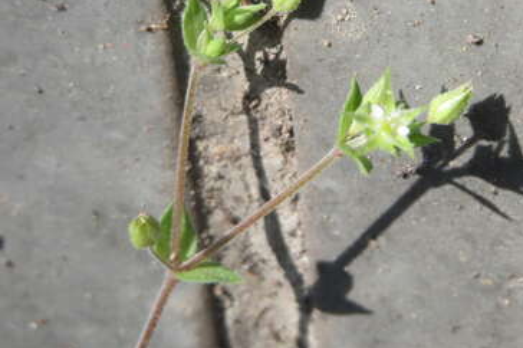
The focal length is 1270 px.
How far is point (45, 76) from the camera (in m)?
0.089
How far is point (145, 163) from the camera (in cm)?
9.0
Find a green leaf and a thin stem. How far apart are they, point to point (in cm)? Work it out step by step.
Green leaf: pixel (193, 20), depth ~ 8.5 cm
Thin stem: pixel (183, 160), depth ~ 8.5 cm
Difference across the image ~ 0.9 cm
Depth difference = 8.5 - 8.5 = 0.0 cm
Total distance = sqrt(difference across the image**2 + depth difference**2) = sqrt(0.9**2 + 0.0**2) = 0.9 cm
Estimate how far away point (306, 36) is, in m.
0.090
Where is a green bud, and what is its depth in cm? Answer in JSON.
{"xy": [450, 105], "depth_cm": 8.4}
